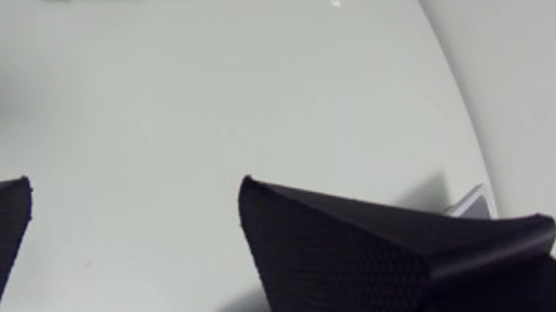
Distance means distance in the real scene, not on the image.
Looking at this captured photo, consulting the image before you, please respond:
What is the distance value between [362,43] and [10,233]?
43.2 centimetres

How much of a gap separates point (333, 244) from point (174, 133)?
0.675ft

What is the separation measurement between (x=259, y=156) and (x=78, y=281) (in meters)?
0.16

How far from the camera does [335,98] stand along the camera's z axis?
1.284 feet

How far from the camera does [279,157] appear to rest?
324 mm

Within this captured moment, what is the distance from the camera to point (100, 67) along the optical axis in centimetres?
24.0

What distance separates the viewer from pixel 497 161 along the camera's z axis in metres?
0.64

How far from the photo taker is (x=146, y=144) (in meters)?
0.25

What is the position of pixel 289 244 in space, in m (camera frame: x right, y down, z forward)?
(0.003, 0.019, 0.092)

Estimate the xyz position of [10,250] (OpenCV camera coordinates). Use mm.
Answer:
(-62, 26, 86)

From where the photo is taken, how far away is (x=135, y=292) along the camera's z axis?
0.22 metres

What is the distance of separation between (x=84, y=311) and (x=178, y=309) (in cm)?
5.8

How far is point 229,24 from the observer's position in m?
0.33

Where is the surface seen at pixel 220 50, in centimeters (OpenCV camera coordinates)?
(-4.3, -8.0, 31.1)

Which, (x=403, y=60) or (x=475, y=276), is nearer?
(x=475, y=276)

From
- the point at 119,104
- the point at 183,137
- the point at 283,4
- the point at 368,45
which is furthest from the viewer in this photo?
the point at 368,45

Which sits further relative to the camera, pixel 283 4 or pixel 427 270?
pixel 283 4

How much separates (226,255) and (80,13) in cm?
18.6

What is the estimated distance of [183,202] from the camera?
0.26m

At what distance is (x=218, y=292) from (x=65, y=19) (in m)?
0.20

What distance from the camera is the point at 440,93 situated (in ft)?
1.88

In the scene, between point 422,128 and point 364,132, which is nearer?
point 364,132

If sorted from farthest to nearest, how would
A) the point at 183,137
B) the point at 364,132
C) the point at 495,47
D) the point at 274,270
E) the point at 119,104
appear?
the point at 495,47 > the point at 364,132 > the point at 183,137 > the point at 119,104 > the point at 274,270
